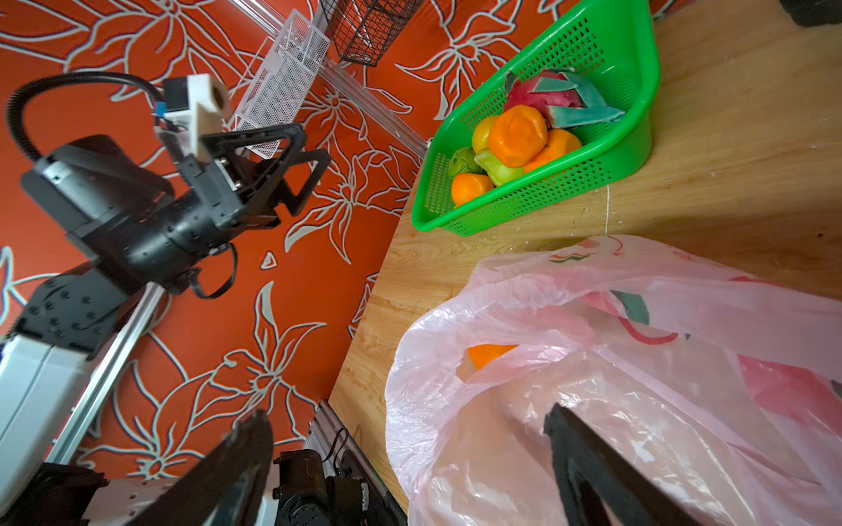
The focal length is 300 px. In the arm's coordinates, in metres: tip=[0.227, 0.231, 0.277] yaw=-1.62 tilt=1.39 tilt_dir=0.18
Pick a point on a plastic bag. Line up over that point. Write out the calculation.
Plastic bag: pixel (682, 384)
Spot straight below the gripper: (696, 507)
Offset right in the image ≈ 0.034 m, after correcting for the viewing angle (in raw pixels, the point is left of the landing spot)
Offset up in the image ≈ 0.070 m
Image right, in the arm's axes = (cos(yaw), sin(yaw)) = (cos(-1.62), sin(-1.62)) = (-0.049, -0.999)
Image up, in the arm's axes = (-sin(yaw), cos(yaw)) = (0.999, -0.049)
Move = offset right × image right + offset up × image up = 0.034 × (-0.049, -0.999) + 0.070 × (0.999, -0.049) = (0.068, -0.037) m
Target = tip + move = (0.227, 0.231) + (0.068, -0.037) = (0.295, 0.194) m
Distance to move = √(0.068² + (-0.037)²) = 0.077 m
Lined up to begin with (within 0.02 m)? 0.077 ≥ 0.02, so no
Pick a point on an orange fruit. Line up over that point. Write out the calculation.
Orange fruit: pixel (469, 185)
Spot straight below the gripper: (696, 507)
Offset right in the image ≈ -0.062 m
Offset up in the image ≈ 0.401 m
Image right, in the arm's axes = (cos(yaw), sin(yaw)) = (cos(-1.62), sin(-1.62)) = (-0.049, -0.999)
Image up, in the arm's axes = (-sin(yaw), cos(yaw)) = (0.999, -0.049)
Move = offset right × image right + offset up × image up = -0.062 × (-0.049, -0.999) + 0.401 × (0.999, -0.049) = (0.404, 0.042) m
Target = tip + move = (0.227, 0.231) + (0.404, 0.042) = (0.631, 0.273) m
Distance to move = √(0.404² + 0.042²) = 0.406 m
Lined up to begin with (within 0.02 m)? 0.406 ≥ 0.02, so no
